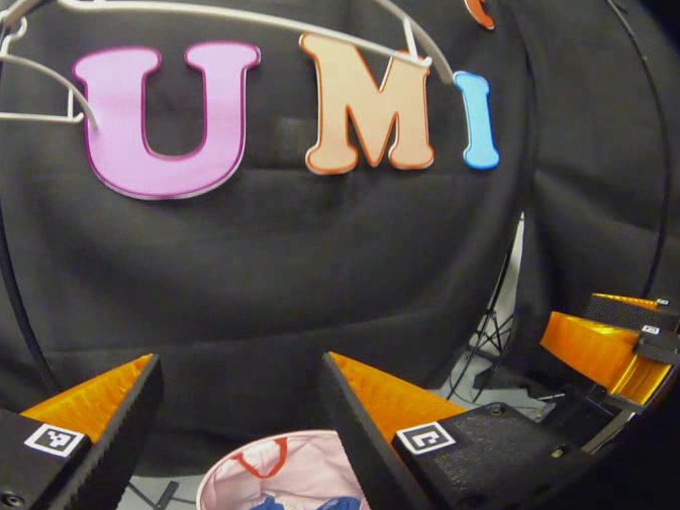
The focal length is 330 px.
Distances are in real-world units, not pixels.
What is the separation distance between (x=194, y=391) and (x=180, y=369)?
0.083 m

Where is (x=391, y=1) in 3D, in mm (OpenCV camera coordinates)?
(188, -634, 527)

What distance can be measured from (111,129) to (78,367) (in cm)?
53.7

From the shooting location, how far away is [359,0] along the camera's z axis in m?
0.506

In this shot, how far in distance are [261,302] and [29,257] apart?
448 millimetres

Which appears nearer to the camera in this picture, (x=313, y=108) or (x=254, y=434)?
(x=313, y=108)

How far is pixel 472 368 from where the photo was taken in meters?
1.402

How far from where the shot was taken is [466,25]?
2.157 ft

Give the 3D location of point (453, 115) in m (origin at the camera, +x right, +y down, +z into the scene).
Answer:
(0.302, -0.361, 0.695)

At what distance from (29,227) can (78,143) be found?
0.635 ft

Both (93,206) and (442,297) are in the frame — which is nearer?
(93,206)

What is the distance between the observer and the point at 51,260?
15.37 inches

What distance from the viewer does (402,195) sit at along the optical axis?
681 millimetres

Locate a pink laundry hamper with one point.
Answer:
[307, 471]

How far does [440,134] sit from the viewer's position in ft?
2.258

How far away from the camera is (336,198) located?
0.606m

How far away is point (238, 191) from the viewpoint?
516 mm

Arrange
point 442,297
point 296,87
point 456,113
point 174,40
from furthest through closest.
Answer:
1. point 442,297
2. point 456,113
3. point 296,87
4. point 174,40
